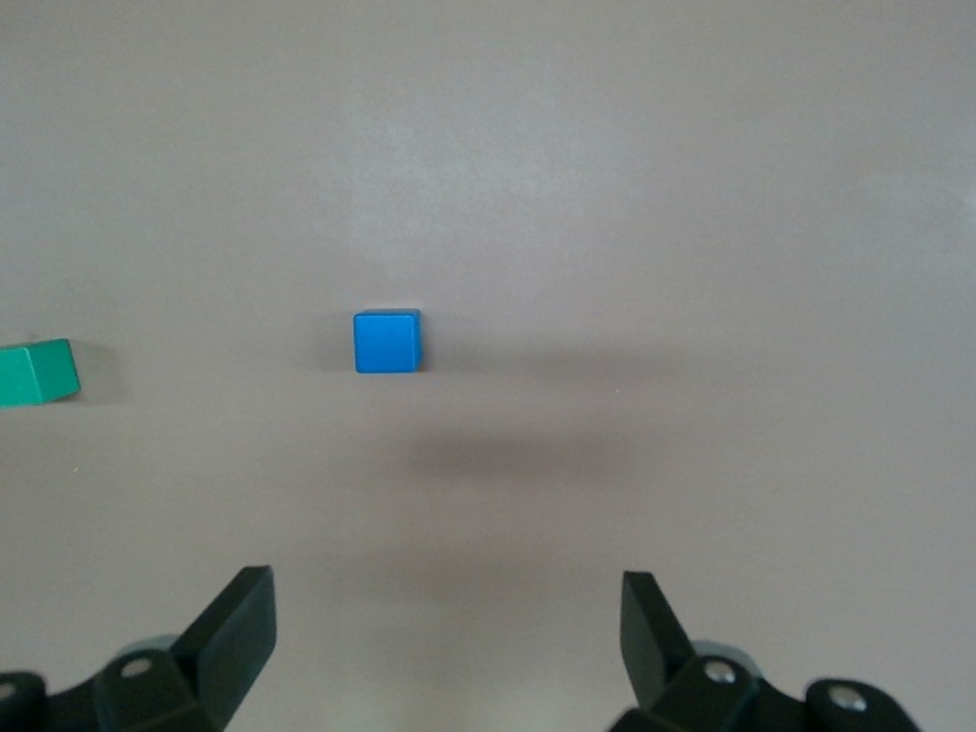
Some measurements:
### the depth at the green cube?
19.6 inches

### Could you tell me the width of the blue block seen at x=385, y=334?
2.1 inches

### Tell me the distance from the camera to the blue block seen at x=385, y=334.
19.3 inches

